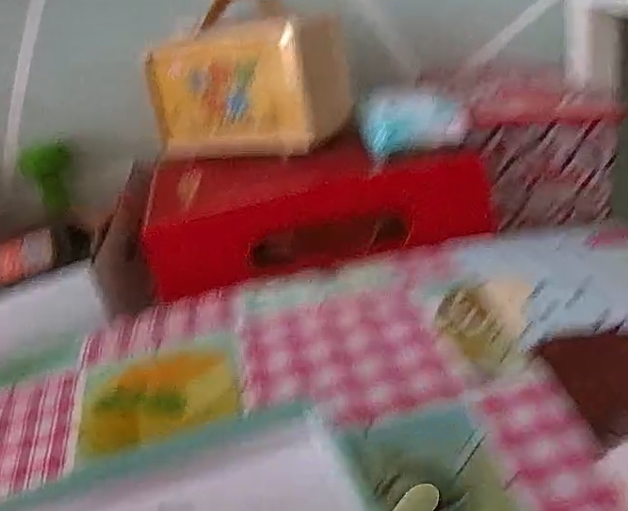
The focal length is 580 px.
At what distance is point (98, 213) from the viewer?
2.486 feet

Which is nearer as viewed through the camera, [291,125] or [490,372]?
[490,372]

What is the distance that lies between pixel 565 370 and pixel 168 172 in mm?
486

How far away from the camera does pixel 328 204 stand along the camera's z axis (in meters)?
0.537

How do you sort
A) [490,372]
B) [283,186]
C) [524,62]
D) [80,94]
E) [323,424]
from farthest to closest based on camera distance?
[524,62]
[80,94]
[283,186]
[490,372]
[323,424]

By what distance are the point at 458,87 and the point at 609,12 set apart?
227 mm

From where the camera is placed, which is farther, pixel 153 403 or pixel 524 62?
pixel 524 62

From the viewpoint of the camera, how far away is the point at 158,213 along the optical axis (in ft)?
1.767

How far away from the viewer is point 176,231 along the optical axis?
1.706 feet

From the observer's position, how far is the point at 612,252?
1.405 ft

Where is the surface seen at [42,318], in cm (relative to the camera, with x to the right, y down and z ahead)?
(-24.3, 4.2, 48.1)

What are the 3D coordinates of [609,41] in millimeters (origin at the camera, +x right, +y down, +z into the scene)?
(360, -305, 648)

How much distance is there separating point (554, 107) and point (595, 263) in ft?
0.844

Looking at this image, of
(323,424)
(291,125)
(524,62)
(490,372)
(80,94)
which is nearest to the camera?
(323,424)

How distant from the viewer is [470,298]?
1.300ft

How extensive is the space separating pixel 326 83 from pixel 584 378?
0.403 m

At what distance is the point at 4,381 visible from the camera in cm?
40.7

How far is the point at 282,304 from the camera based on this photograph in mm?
422

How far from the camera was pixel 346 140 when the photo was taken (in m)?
0.627

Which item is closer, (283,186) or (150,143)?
(283,186)

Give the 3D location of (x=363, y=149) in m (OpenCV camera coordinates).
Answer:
(0.050, -0.112, 0.599)

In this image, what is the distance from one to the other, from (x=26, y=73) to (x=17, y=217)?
0.204 meters

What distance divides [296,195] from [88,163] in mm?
363
